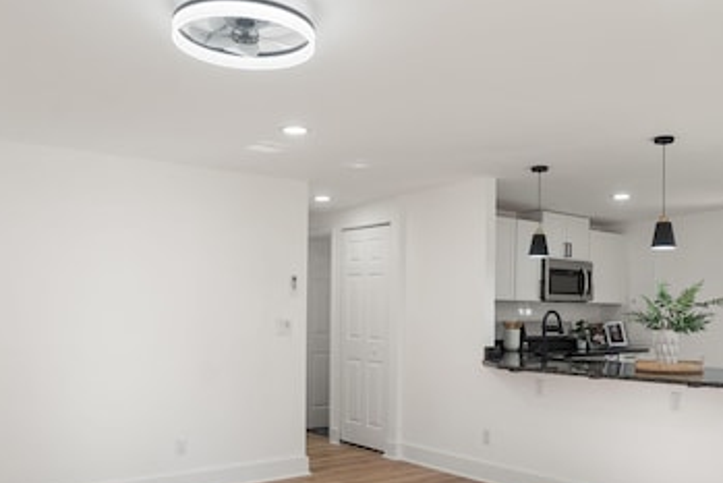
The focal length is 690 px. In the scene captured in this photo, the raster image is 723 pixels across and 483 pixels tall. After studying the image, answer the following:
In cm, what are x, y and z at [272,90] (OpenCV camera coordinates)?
(-43, -73, 355)

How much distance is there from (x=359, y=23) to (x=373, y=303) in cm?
419

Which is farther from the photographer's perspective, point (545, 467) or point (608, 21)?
point (545, 467)

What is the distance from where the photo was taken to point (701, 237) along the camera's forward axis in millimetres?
7015

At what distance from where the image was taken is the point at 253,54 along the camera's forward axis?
2814mm

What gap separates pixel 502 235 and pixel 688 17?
3657 millimetres

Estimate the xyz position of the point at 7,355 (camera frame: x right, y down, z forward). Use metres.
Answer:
(-2.27, 0.75, 4.52)

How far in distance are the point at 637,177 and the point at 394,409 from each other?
291 centimetres

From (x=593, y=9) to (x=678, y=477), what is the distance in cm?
297

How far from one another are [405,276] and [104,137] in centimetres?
284

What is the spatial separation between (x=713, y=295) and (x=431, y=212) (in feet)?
10.5

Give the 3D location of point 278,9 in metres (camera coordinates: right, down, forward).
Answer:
(-0.28, -0.79, 2.51)

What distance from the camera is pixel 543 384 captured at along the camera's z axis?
16.4 ft

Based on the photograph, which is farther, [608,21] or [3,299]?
[3,299]

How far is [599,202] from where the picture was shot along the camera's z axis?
6559mm

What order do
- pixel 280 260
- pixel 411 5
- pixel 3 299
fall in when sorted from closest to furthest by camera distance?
1. pixel 411 5
2. pixel 3 299
3. pixel 280 260

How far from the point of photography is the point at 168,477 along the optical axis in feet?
16.3

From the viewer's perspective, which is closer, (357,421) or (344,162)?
(344,162)

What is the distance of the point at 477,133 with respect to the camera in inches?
168

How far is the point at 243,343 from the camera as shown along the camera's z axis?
17.8 feet

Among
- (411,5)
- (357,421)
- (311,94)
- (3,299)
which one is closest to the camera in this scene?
(411,5)

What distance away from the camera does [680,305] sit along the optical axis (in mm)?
4379

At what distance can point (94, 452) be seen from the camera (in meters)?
4.73
